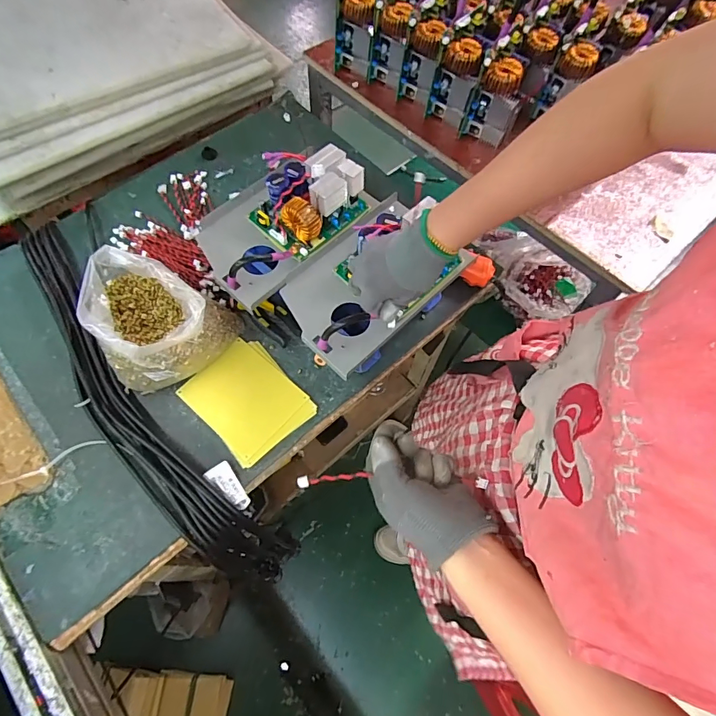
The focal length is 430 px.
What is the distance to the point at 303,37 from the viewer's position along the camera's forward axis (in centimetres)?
227.0

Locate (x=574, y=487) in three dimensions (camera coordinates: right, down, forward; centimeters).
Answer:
(13.6, 8.1, 26.9)

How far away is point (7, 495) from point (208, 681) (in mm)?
774

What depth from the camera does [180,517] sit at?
545 mm

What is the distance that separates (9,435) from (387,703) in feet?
3.397

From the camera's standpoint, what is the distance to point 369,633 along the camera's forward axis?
3.687 ft

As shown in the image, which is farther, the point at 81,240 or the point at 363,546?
the point at 363,546

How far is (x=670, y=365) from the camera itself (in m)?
0.204

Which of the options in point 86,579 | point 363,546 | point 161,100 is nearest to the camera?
point 86,579

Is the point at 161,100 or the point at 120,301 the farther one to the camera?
the point at 161,100

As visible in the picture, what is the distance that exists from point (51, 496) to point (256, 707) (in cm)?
83.5

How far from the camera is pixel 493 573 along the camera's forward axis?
317 mm

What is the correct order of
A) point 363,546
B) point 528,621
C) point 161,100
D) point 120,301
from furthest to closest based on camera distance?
1. point 363,546
2. point 161,100
3. point 120,301
4. point 528,621

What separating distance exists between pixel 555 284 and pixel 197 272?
3.060 ft

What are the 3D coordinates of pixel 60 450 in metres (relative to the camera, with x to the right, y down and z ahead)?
(-0.405, 0.126, 0.585)

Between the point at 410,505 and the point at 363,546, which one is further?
the point at 363,546

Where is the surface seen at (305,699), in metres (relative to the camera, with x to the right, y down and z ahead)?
(-0.130, 0.840, 1.056)

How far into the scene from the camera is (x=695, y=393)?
0.627 ft

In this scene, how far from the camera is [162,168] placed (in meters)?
0.809

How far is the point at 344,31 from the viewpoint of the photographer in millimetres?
792

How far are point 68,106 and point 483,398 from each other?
0.837m

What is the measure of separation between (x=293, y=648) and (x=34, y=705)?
30.27 inches

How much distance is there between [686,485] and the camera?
187 millimetres
